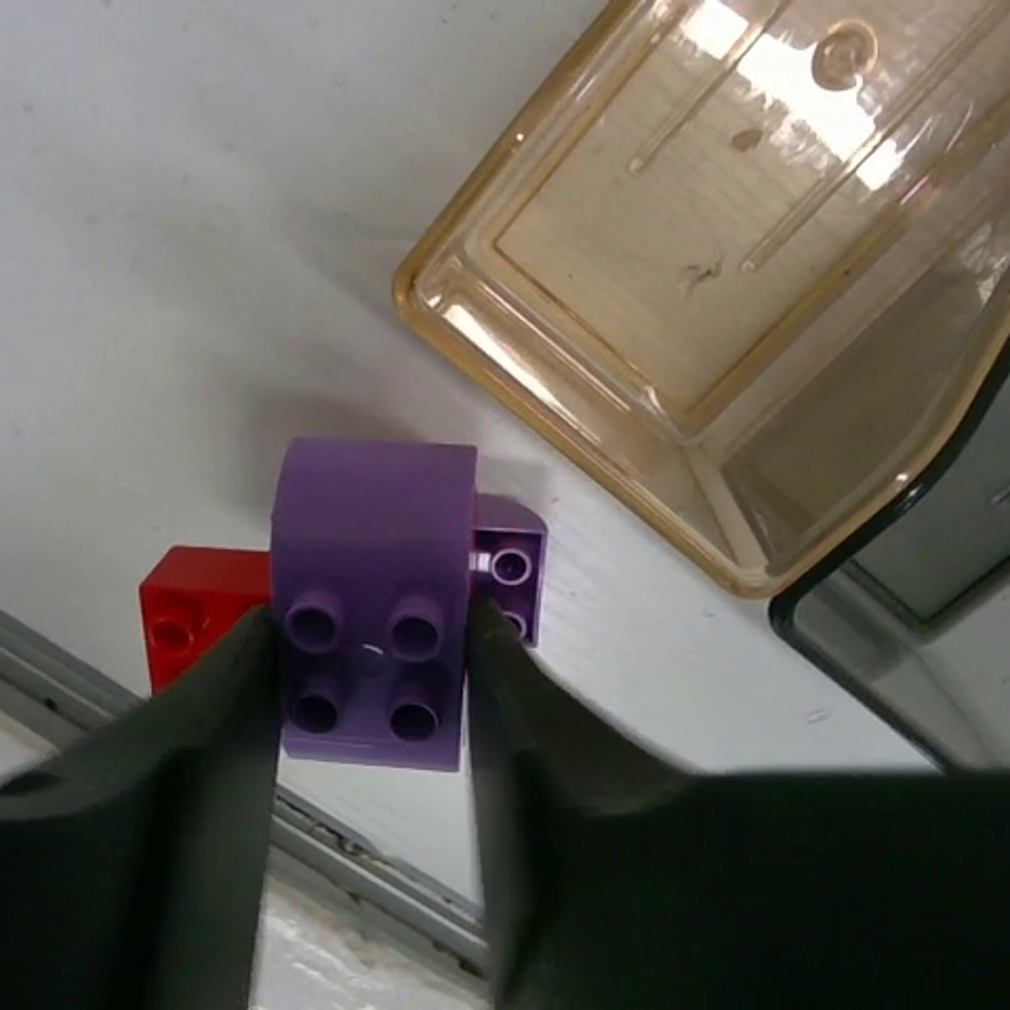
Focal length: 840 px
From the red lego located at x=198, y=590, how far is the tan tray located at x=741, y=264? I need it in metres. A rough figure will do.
0.13

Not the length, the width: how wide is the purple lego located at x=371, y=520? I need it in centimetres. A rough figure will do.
3

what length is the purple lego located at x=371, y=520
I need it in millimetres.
53

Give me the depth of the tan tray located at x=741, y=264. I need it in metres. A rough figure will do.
0.18

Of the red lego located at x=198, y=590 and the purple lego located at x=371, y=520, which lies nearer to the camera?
purple lego

